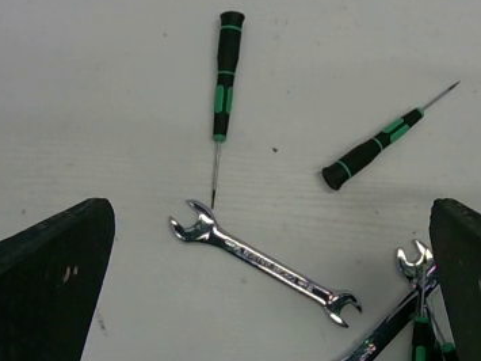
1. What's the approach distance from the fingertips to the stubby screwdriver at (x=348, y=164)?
15.6 centimeters.
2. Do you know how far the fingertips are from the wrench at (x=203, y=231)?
22.5 centimeters.
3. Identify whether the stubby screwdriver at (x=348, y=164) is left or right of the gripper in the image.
Right.
